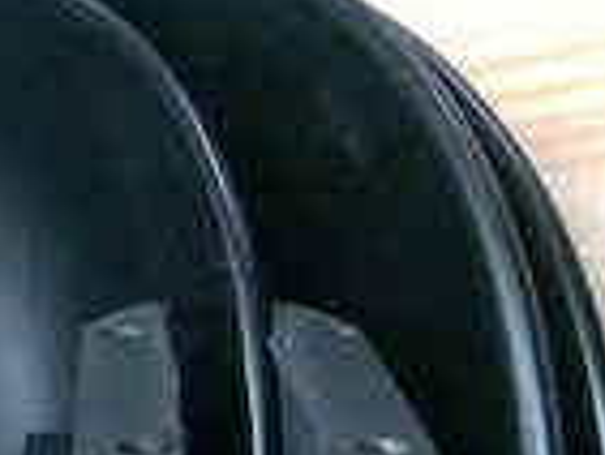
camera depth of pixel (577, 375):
0.09 m
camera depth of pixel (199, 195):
0.11 m
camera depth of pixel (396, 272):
0.10 m
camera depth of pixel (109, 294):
0.13 m
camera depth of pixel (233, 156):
0.13 m
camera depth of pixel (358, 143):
0.11 m
